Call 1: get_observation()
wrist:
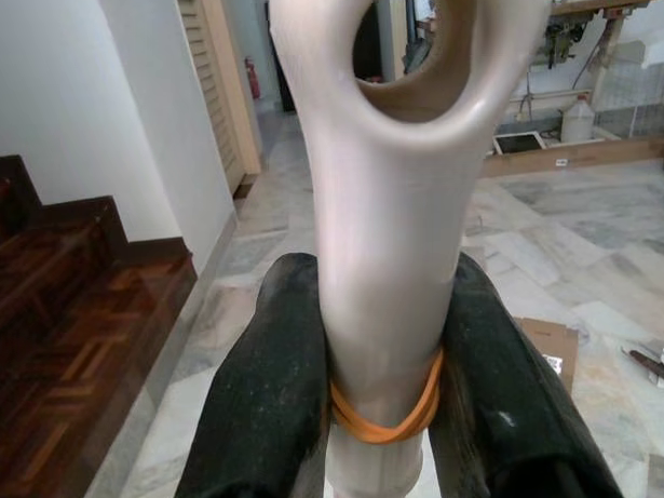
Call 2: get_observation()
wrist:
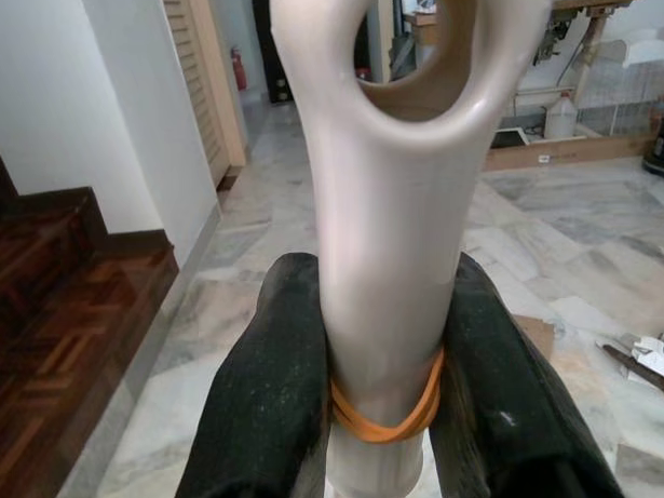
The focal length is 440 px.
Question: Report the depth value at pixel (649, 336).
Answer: 1.084 m

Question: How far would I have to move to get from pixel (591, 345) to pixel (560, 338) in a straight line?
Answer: 0.068 m

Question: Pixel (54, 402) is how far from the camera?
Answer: 0.896 m

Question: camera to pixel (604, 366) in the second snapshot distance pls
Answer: 1.023 m

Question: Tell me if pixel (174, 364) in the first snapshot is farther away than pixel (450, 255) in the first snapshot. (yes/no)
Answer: yes

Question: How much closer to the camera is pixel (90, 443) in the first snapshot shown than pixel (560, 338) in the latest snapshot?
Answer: 0.252 m

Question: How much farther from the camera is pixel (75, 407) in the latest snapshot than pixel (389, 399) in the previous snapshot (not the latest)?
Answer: 0.824 m

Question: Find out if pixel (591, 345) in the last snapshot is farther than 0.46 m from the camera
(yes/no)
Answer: yes

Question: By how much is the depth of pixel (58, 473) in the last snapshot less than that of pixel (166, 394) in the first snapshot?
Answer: 0.307 m

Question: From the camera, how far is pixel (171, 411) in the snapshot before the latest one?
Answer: 1.090 m

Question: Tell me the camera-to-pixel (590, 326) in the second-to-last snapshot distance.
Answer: 1.138 m

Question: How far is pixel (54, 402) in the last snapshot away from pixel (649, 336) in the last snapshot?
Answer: 1.366 m

